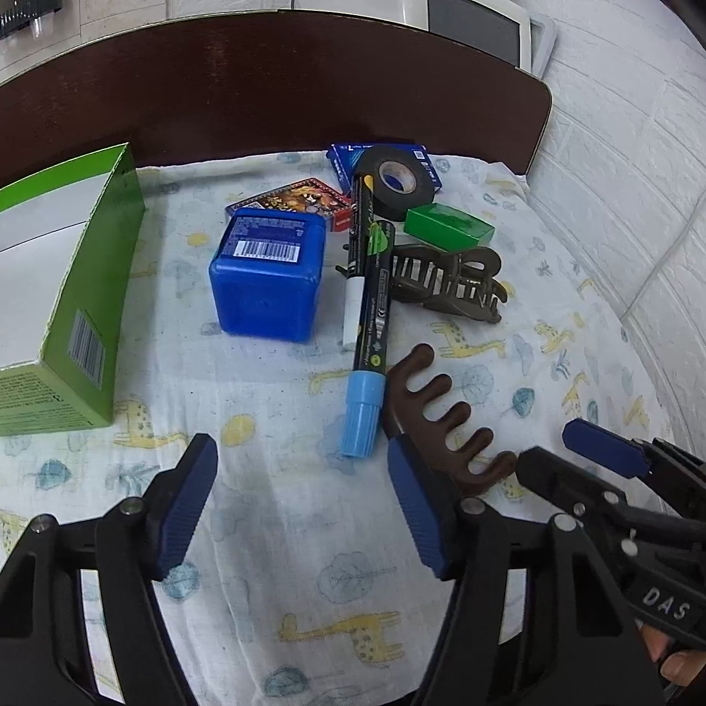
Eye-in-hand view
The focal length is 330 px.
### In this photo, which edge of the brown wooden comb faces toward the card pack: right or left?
left

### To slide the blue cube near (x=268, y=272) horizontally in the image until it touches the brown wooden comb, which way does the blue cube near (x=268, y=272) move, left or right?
right

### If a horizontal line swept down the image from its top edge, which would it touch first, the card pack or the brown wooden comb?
the card pack

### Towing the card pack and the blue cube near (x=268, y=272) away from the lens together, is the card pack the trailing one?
no

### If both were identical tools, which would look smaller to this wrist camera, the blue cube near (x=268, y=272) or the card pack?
the card pack

